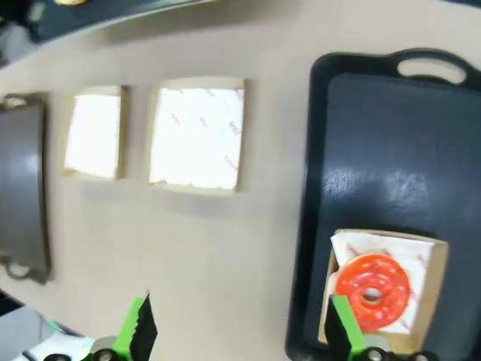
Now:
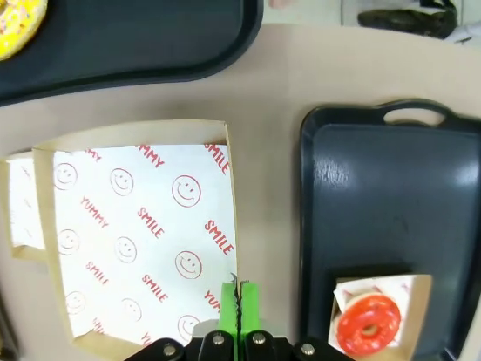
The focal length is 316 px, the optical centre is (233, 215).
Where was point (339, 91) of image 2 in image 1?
[355, 47]
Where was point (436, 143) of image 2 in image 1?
[459, 103]
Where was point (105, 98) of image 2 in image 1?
[158, 49]
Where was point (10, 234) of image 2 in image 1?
[64, 158]
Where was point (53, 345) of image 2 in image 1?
[79, 269]
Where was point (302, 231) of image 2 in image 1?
[307, 169]
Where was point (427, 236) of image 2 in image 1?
[449, 205]
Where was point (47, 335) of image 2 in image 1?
[76, 258]
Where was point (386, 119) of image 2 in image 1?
[400, 70]
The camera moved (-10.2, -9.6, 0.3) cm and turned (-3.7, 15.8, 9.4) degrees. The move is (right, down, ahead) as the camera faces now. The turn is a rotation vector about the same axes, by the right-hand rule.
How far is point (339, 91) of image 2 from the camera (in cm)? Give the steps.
Same point in image 1: (355, 47)
Lens distortion: too large to triangulate
Depth by eye ~ 32.8 cm
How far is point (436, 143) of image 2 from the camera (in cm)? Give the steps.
Same point in image 1: (459, 103)
Lens distortion: too large to triangulate
Depth by eye ~ 33.1 cm
